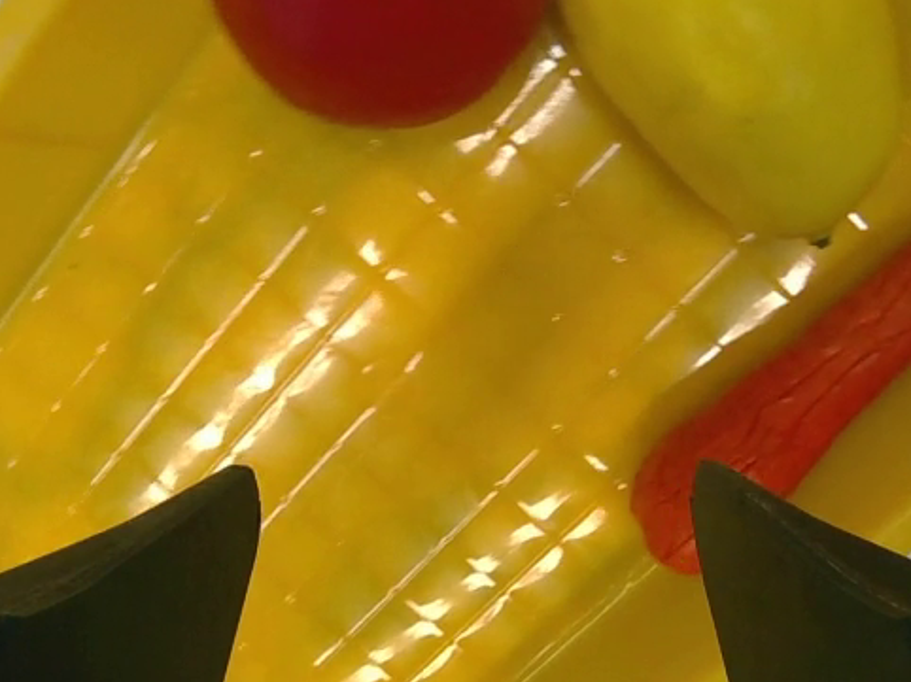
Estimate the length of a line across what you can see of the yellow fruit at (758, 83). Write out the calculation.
Actual span ~ 7.1 cm
Opposite edges: (600, 83), (898, 83)
Span in the image = 898 - 600 = 298 px
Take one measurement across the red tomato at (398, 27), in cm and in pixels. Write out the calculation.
Actual span ~ 6.9 cm
Opposite edges: (227, 27), (535, 27)
Span in the image = 535 - 227 = 308 px
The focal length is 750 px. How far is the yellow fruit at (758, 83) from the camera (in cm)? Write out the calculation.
Distance from the camera = focal length * actual span / span in the image = 750 * 7.1 / 298 = 17.9 cm
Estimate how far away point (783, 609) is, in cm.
10.2
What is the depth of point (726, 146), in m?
0.18
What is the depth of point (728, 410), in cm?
21.6
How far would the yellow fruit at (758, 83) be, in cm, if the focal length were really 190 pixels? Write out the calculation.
Distance from the camera = focal length * actual span / span in the image = 190 * 7.1 / 298 = 4.5 cm
